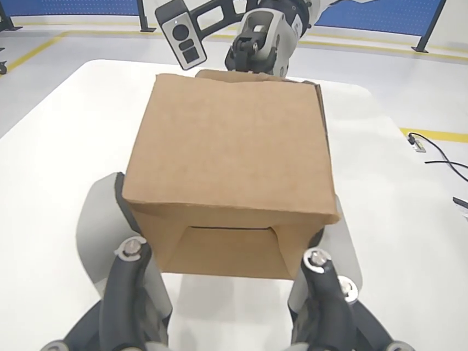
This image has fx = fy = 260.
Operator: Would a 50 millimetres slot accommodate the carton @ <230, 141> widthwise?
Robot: no
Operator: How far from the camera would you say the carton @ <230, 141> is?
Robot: I'd say 0.109 metres.
